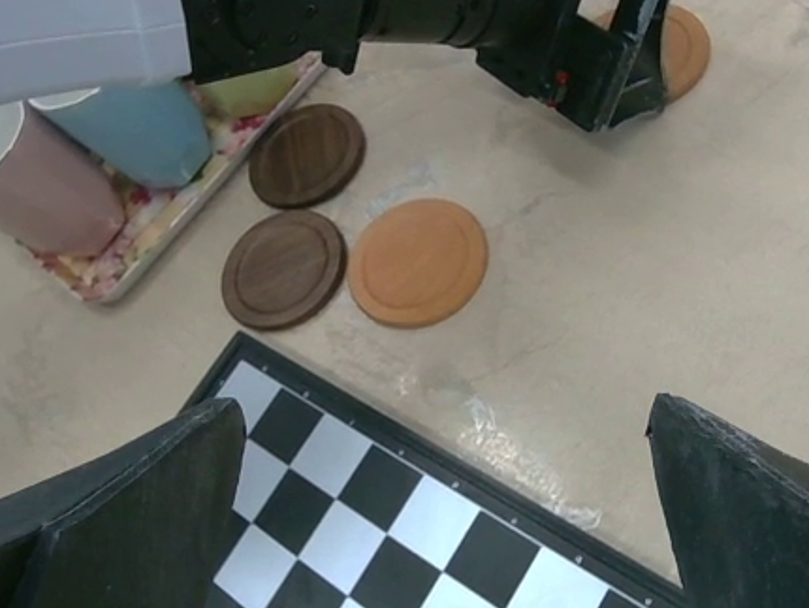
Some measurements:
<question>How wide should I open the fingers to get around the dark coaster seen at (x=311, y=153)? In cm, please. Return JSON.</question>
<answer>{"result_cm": 8.7}</answer>
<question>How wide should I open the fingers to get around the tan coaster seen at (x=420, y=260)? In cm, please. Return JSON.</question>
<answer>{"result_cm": 8.9}</answer>
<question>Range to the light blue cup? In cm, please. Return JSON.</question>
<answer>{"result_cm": 49.4}</answer>
